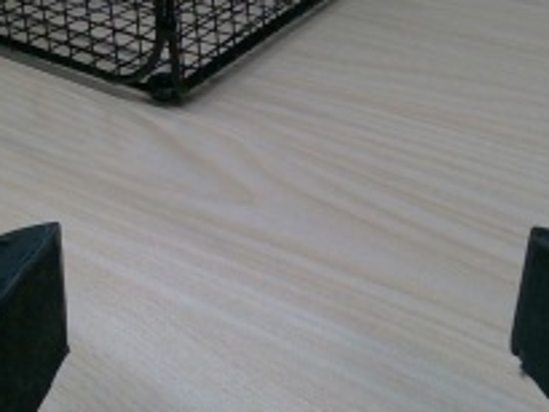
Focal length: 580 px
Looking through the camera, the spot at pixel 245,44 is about 0.274 meters away.
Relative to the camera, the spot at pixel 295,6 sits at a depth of 0.310 meters.
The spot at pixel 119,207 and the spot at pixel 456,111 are 0.147 meters apart.
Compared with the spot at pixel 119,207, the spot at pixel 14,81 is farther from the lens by 0.064 meters.
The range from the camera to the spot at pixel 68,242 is 0.180 meters.
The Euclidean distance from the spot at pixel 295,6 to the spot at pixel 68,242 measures 0.191 meters.
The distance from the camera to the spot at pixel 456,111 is 0.252 meters.
